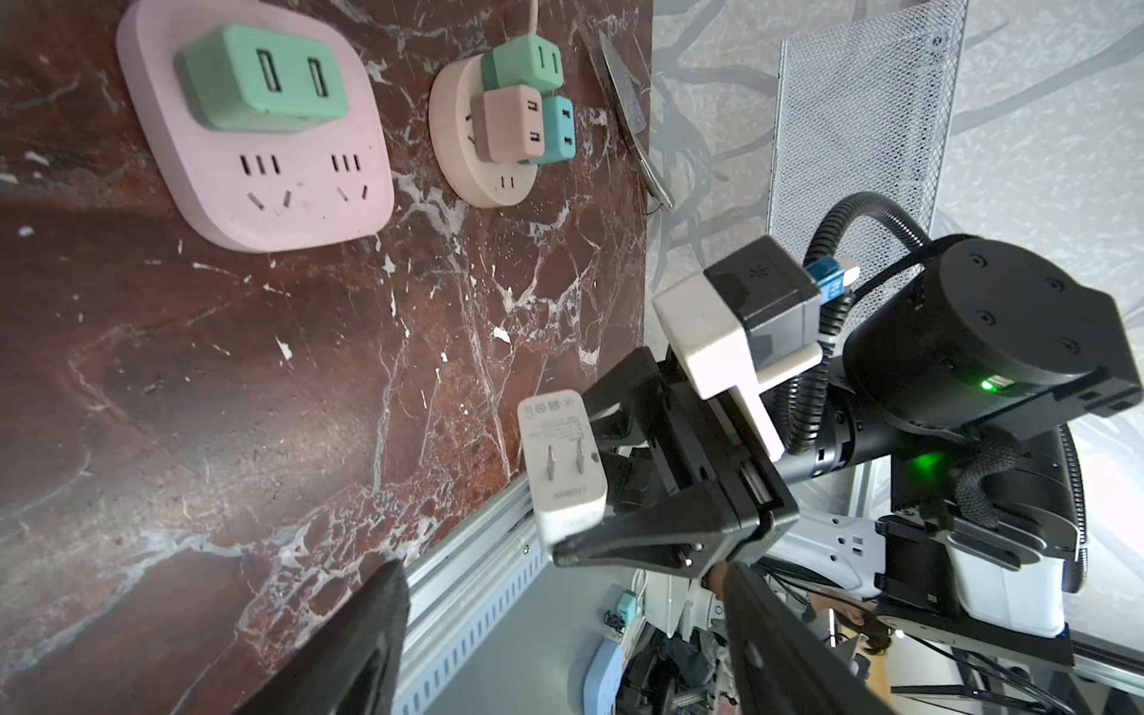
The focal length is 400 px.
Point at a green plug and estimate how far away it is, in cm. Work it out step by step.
Position in the image: (526, 61)
Opposite edges: (483, 70), (560, 60)
Size in pixels = √((560 − 483)² + (70 − 60)²) = 78 px
Actual size ≈ 5.7 cm
Distance = focal length × actual size ÷ size in pixels = 400 × 5.7 ÷ 78 = 29.2 cm
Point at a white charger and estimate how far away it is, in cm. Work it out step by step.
Position in the image: (562, 455)
Opposite edges: (528, 477), (602, 463)
Size in pixels = √((602 − 528)² + (477 − 463)²) = 75 px
Actual size ≈ 3.1 cm
Distance = focal length × actual size ÷ size in pixels = 400 × 3.1 ÷ 75 = 16.5 cm
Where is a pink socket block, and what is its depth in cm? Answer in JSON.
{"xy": [300, 189], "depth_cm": 19.9}
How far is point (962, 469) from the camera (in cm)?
19.6
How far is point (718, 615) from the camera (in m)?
1.358
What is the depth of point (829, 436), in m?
0.200
